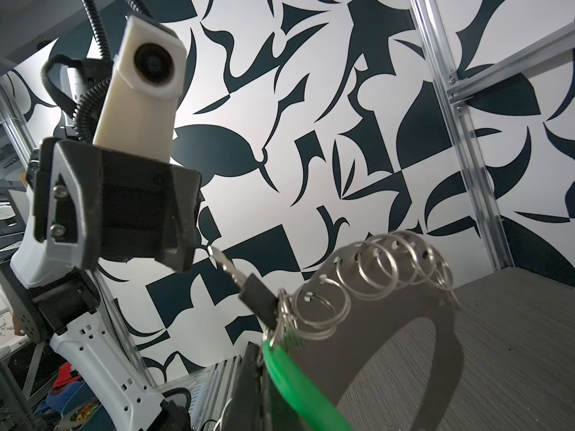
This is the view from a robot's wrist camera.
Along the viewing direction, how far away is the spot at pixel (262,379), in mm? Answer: approximately 71 millimeters
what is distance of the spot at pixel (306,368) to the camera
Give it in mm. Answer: approximately 87 millimeters
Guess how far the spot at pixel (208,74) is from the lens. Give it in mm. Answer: approximately 595 millimeters
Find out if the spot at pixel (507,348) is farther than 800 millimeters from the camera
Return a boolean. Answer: false
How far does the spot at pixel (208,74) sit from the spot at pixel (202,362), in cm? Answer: approximately 75.5 centimeters
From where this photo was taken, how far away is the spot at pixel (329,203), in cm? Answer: approximately 65.2 centimeters
